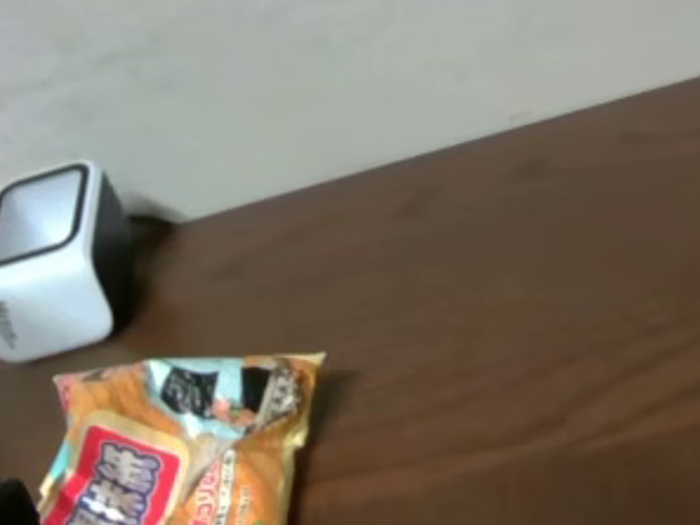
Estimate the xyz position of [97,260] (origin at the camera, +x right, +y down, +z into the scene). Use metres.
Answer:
(-0.158, -0.001, 0.497)

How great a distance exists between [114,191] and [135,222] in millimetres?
66

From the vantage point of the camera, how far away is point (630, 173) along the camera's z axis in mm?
474

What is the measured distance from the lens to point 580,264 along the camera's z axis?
1.343 ft

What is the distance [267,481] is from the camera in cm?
31.6

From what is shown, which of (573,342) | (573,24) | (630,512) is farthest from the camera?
(573,24)

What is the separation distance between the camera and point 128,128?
1.949 feet

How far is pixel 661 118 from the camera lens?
52.5 cm

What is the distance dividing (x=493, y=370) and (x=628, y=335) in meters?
0.065

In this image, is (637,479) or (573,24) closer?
(637,479)

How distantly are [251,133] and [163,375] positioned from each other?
0.985 ft

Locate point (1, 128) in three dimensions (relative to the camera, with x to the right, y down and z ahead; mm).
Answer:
(-262, -101, 596)

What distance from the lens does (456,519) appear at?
0.295m

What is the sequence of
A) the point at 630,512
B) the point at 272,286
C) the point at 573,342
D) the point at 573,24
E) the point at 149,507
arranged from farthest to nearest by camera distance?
the point at 573,24 > the point at 272,286 > the point at 573,342 > the point at 149,507 > the point at 630,512

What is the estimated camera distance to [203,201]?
0.623 m

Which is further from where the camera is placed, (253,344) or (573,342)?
(253,344)

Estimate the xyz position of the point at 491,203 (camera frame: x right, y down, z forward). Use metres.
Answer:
(0.094, -0.039, 0.497)

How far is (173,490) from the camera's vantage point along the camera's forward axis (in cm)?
31.6

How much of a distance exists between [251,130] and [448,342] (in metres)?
0.279

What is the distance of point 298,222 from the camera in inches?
22.13

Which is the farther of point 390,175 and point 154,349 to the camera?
point 390,175

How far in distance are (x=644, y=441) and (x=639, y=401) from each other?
2.3 centimetres

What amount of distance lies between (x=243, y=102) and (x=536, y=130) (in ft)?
0.727
